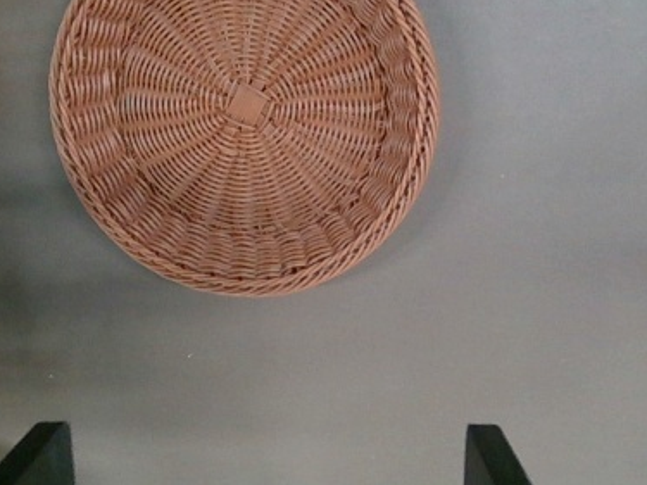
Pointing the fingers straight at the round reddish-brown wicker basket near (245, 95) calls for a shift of 4.7 cm to the left and 8.8 cm up.
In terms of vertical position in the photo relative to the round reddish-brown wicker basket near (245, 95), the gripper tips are further down.
